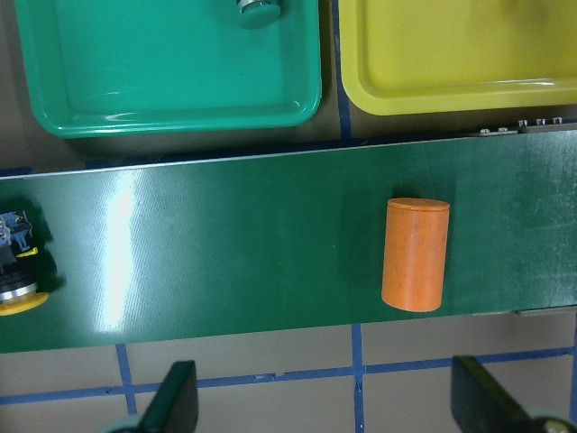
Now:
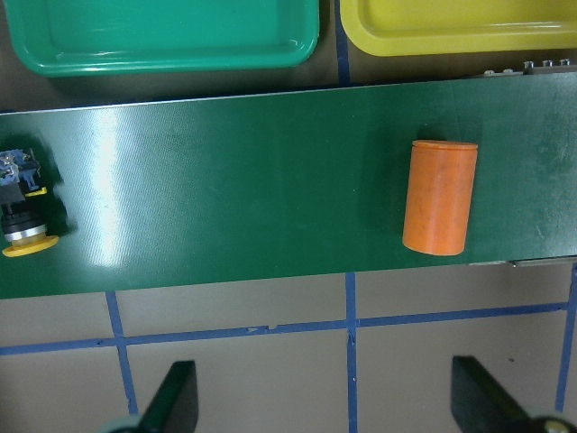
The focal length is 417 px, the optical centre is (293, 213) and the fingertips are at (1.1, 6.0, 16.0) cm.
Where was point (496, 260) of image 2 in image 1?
[493, 311]
